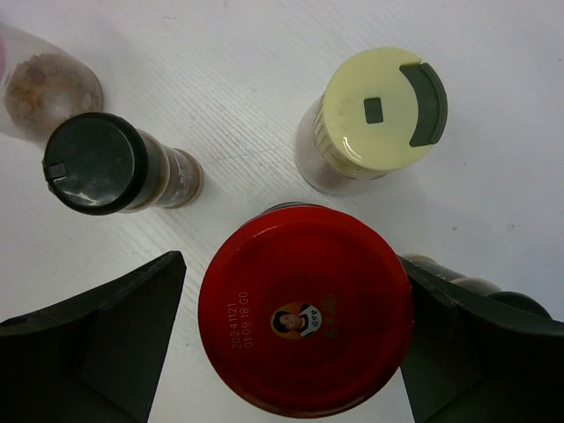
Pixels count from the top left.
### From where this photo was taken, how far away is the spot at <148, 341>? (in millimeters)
113

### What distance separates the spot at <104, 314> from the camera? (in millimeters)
87

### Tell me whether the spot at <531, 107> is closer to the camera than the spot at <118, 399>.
No.

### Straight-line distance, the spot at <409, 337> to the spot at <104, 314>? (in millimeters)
84

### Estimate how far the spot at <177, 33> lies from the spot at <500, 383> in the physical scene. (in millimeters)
251

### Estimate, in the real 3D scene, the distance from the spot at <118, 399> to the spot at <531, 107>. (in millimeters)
282

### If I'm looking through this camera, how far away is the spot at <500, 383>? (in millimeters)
63

